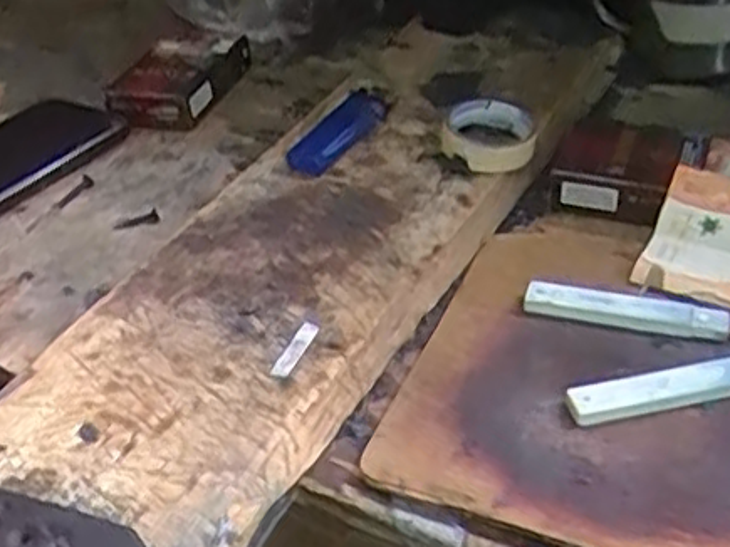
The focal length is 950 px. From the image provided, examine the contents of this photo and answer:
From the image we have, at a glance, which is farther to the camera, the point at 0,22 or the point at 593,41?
the point at 0,22

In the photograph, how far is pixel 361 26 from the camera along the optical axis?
0.664 meters

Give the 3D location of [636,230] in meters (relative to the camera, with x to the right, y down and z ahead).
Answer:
(0.130, -0.020, 0.453)

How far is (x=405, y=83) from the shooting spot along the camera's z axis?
1.805 ft

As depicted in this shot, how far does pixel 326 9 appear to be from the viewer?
61.6 centimetres

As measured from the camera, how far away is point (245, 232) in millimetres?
453

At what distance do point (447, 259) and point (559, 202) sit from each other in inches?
3.19

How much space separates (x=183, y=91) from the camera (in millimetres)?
579

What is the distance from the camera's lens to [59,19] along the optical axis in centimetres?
75.3

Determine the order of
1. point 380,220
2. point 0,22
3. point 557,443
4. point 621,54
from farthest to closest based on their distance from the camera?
point 0,22 > point 621,54 > point 380,220 > point 557,443

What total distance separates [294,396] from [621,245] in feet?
0.597

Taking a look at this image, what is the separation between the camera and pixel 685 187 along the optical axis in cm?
44.5

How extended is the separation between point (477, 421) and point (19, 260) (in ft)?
0.828

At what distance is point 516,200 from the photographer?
481mm

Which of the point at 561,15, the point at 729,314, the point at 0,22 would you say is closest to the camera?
the point at 729,314

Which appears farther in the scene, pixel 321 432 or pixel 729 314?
pixel 729 314

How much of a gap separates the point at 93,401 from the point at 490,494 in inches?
6.22

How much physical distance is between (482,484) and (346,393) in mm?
66

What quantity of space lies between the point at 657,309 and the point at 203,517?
0.673 ft

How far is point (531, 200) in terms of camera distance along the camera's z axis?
0.482m

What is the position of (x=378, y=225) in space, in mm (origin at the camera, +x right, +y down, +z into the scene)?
(6, -23, 448)

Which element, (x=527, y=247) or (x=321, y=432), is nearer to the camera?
(x=321, y=432)

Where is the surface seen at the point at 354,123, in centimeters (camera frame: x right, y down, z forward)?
(-0.5, -8.1, 51.3)
